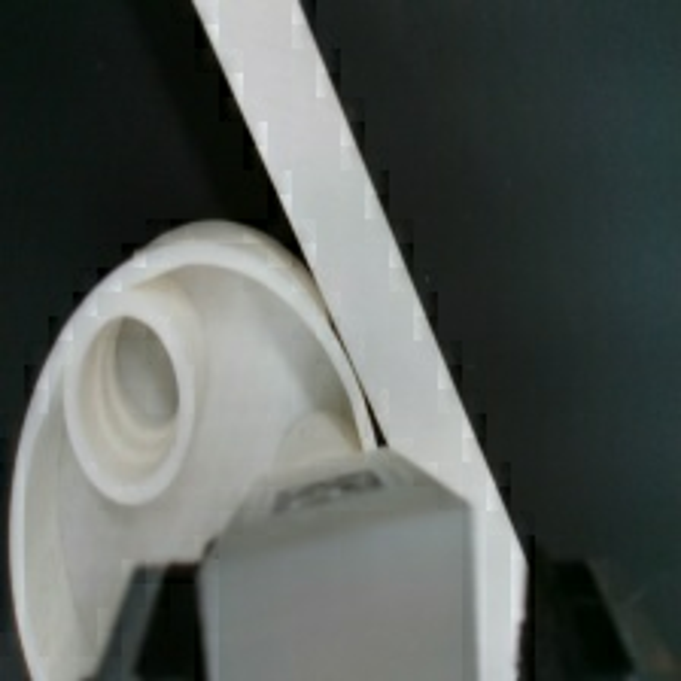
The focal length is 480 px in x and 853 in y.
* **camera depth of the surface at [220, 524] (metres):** 0.154
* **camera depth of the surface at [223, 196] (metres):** 0.147
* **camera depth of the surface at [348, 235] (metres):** 0.123
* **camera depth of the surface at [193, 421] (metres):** 0.130
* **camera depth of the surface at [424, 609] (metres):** 0.078
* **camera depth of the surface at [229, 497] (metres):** 0.153
